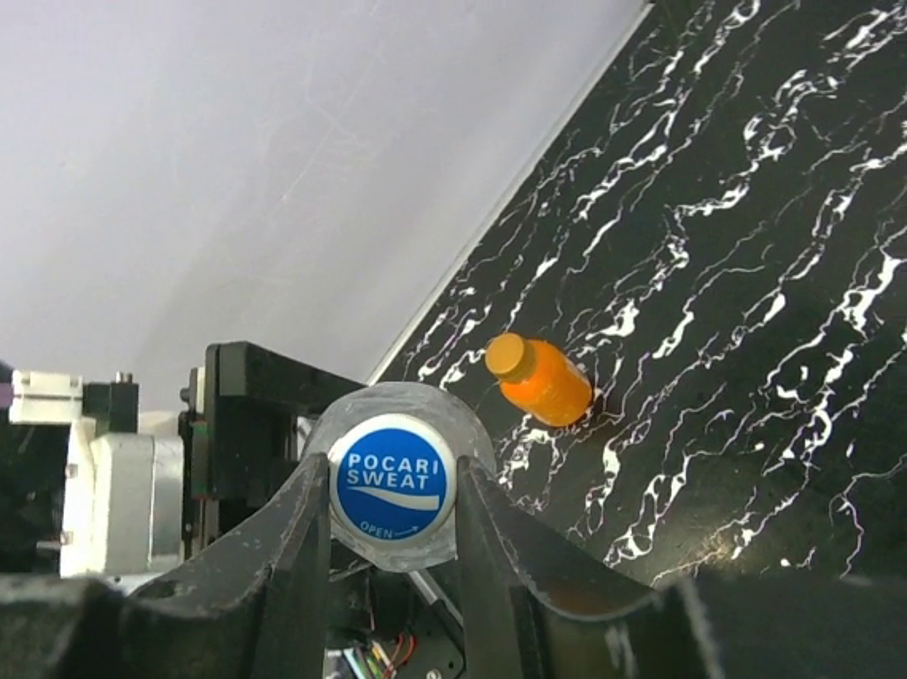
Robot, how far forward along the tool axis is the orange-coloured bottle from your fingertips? 277 mm
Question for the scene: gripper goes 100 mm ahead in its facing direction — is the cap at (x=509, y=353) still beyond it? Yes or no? Yes
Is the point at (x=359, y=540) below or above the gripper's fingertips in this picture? Below
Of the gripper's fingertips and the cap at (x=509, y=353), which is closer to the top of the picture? The cap at (x=509, y=353)
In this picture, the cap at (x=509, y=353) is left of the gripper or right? Right
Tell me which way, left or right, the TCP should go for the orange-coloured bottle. Right
